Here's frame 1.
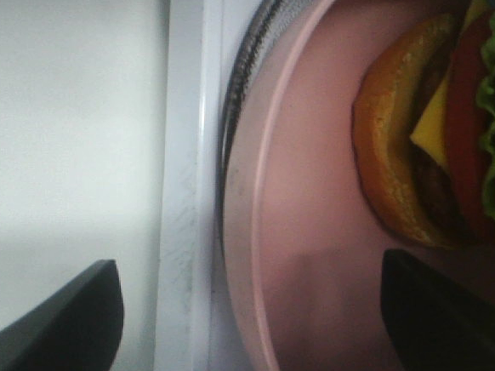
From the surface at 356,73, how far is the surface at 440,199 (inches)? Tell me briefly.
Best guess: 2.5 in.

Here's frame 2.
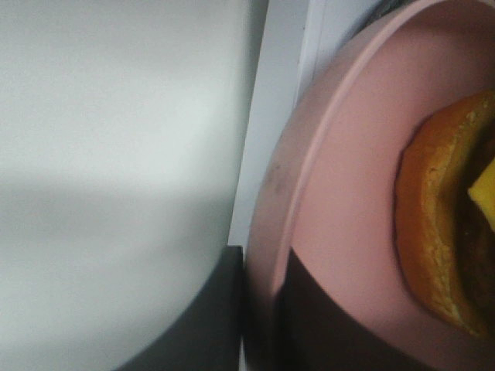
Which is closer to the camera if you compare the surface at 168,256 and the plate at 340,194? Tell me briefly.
The plate at 340,194 is nearer the lens.

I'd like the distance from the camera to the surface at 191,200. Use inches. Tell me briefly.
Its depth is about 7.3 in.

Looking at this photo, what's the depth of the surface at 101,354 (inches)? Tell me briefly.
Somewhere near 6.6 in.

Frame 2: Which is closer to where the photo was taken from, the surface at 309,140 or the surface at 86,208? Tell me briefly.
I'd say the surface at 309,140.

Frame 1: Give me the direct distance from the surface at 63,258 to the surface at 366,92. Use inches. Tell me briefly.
I get 5.6 in.

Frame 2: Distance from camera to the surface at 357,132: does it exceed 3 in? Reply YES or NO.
YES

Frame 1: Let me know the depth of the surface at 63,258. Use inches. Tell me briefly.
I'd estimate 6.7 in.

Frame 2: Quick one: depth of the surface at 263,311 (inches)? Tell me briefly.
3.6 in from the camera.

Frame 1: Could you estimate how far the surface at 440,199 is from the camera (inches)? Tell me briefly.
6.7 in from the camera.

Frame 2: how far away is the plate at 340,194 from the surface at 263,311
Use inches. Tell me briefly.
Approximately 2.6 in.

